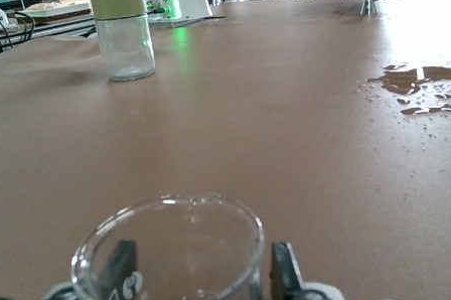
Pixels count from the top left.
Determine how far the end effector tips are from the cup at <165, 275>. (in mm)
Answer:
about 22 millimetres
